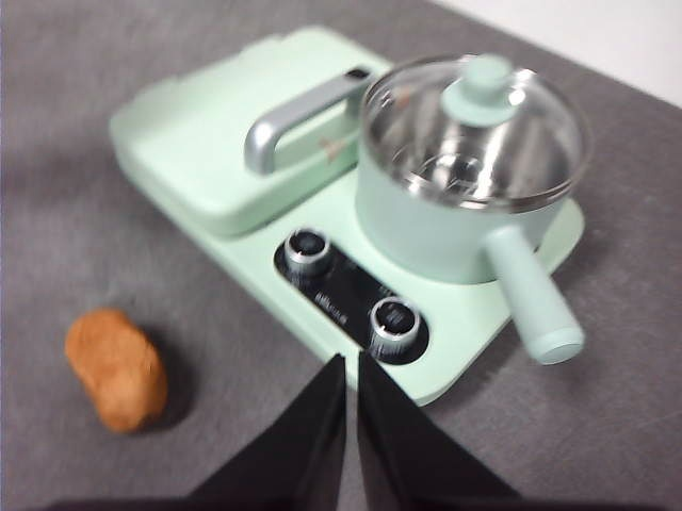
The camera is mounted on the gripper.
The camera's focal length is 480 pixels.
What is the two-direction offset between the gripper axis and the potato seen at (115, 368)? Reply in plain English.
The sideways and vertical offset from the gripper's axis to the potato seen at (115, 368) is 15.3 centimetres left and 11.2 centimetres down.

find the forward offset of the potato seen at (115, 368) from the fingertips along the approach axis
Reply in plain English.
In the gripper's forward direction, the gap from the tips to the potato seen at (115, 368) measures 16.3 centimetres.

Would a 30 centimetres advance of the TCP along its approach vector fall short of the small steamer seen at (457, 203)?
Nope.

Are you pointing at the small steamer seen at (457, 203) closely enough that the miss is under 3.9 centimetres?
Nope.

